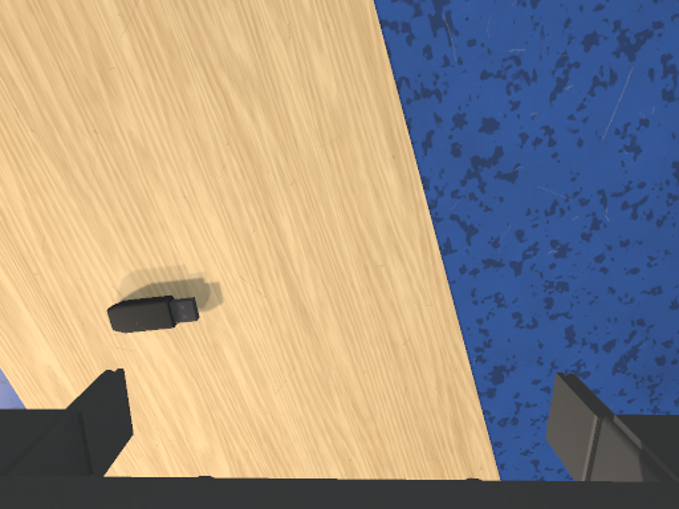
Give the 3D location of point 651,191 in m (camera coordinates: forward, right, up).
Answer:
(0.201, 0.152, 0.031)

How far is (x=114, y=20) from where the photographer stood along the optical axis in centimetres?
18.0

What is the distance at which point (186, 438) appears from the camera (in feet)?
0.80

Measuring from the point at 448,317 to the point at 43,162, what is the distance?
217 mm

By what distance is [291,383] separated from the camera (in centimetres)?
23.3

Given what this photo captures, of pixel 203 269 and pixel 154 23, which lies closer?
pixel 154 23

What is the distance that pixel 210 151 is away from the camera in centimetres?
19.6

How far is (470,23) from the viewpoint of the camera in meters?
0.18

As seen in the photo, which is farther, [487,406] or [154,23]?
[487,406]

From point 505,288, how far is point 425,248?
0.160 feet

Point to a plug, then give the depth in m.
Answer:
(151, 313), 0.211 m

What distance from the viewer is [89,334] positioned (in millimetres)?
224

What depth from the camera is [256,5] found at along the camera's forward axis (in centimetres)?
17.8

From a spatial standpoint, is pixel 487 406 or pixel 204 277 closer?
pixel 204 277

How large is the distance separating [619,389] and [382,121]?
200 millimetres

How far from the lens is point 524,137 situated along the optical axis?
19.4cm

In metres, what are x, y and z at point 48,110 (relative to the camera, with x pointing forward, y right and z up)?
(0.191, -0.135, 0.067)

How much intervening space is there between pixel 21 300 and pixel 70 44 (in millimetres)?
133
